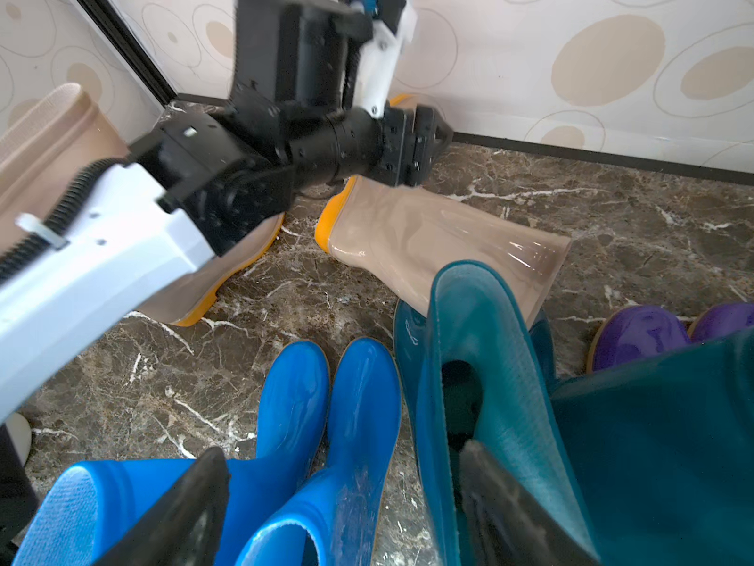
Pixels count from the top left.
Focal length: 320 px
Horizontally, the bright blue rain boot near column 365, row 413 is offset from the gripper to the right.
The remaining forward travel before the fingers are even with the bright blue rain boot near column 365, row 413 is 0.181m.
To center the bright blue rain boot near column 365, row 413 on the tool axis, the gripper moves 0.022m right and 0.182m down.
